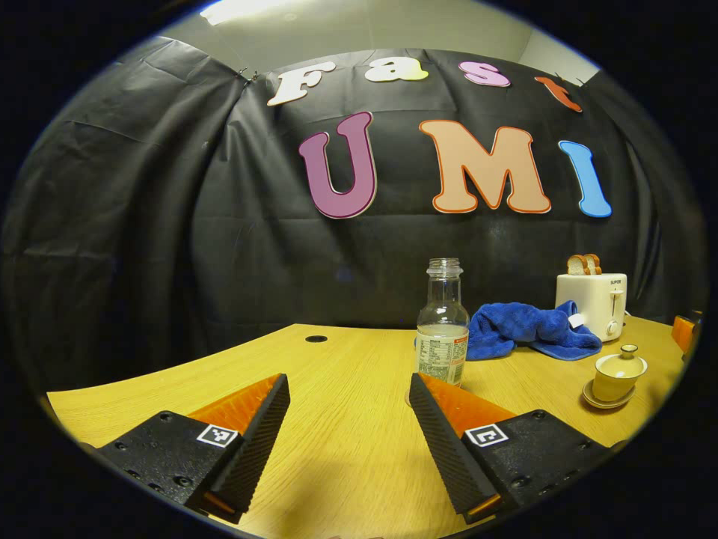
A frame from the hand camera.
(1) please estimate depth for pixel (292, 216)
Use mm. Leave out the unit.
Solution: 678
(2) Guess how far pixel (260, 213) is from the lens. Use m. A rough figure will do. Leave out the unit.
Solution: 0.70
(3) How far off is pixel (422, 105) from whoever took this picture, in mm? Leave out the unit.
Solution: 563
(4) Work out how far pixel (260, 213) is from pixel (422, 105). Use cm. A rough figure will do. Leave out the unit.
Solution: 65
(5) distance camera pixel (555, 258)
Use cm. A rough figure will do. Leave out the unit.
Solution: 49
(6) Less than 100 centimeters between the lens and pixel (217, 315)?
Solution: Yes.
